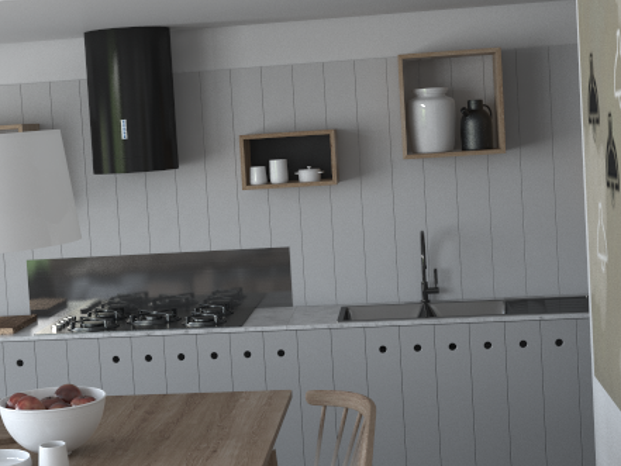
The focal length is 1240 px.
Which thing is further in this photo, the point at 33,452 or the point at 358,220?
the point at 358,220

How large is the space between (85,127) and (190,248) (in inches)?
31.8

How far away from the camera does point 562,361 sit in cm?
555

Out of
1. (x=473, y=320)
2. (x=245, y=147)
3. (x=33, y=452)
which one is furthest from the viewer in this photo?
(x=245, y=147)

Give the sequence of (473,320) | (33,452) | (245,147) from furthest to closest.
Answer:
(245,147) > (473,320) > (33,452)

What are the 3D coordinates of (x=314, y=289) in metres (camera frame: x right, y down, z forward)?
(0.02, 0.28, 6.17)

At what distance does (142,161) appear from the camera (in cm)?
577

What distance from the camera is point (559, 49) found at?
5.98 m

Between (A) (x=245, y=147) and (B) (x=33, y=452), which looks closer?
(B) (x=33, y=452)

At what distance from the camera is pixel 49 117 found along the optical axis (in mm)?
6183

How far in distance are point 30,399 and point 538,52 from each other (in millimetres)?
3392

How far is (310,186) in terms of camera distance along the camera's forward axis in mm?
6125

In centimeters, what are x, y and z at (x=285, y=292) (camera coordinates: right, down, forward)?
(-13, 29, 618)

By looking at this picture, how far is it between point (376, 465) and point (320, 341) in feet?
2.01

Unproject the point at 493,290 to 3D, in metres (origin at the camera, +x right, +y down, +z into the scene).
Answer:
(0.88, 0.28, 6.11)

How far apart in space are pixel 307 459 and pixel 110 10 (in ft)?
7.26

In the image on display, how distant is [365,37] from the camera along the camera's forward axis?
6.05 meters

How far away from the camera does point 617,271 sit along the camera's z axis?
11.4 feet

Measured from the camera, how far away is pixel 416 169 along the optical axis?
6.08m

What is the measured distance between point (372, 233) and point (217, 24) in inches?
49.7

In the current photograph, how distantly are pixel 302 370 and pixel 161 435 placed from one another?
1.95 metres

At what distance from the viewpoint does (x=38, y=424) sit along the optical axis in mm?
3429

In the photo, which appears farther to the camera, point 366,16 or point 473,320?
point 366,16
